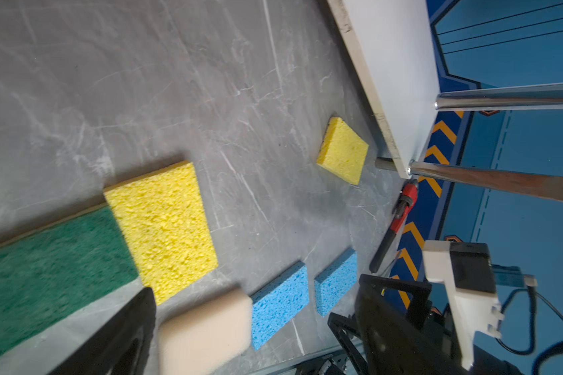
Does the end effector have to travel left to line up with the green sponge at (12, 290)? Yes or no?

Yes

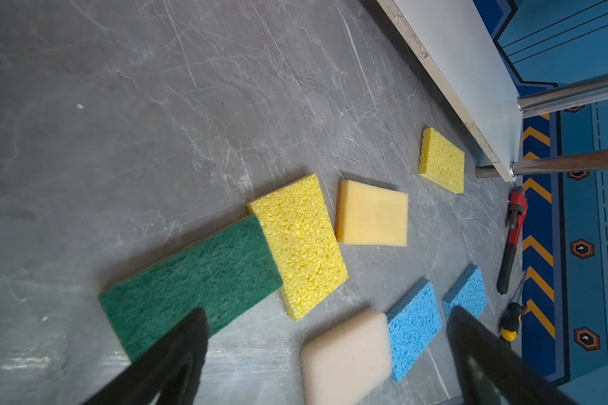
Does the end effector have to travel left to line up with the pale foam sponge at (345, 360)? Yes or no?

No

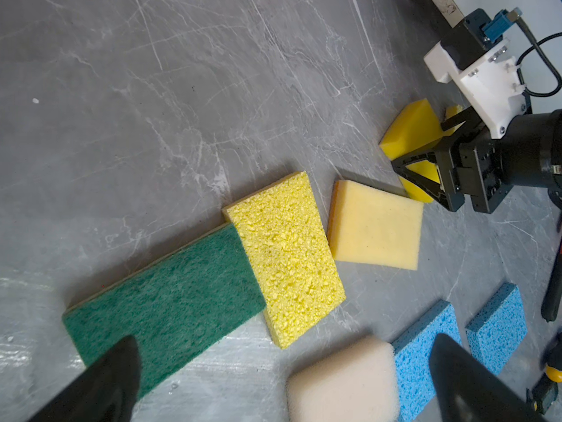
Does the end effector have to travel left to line up with the pale foam sponge at (342, 395)? Yes or no?

No

